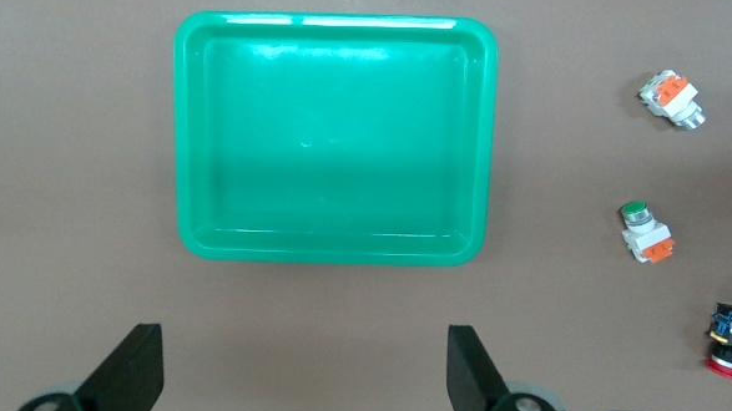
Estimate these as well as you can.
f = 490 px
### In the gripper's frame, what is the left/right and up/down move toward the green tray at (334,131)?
Right 0.7 centimetres; up 5.3 centimetres

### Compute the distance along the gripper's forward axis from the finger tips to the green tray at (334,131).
About 37.3 centimetres

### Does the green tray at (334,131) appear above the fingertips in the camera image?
Yes

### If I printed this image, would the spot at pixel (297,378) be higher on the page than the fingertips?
No

